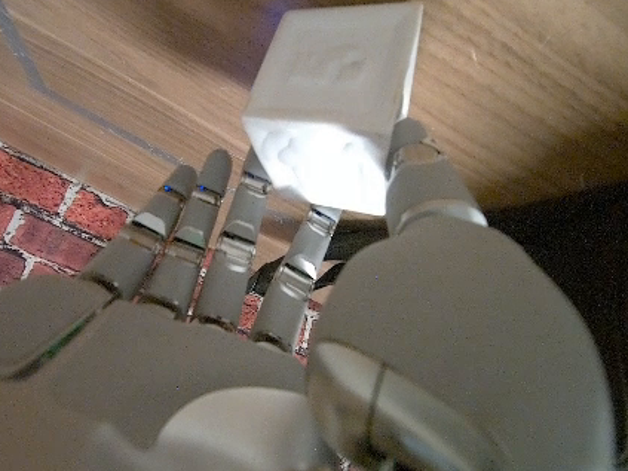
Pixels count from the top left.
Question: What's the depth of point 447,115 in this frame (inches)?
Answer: 7.1 in.

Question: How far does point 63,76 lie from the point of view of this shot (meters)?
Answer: 0.250 m.

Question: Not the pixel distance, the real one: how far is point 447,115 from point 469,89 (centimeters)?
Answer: 1.6 cm.

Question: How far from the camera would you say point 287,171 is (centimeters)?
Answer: 12.8 cm.

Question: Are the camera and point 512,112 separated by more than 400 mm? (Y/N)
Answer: N.

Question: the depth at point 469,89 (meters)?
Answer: 0.164 m.

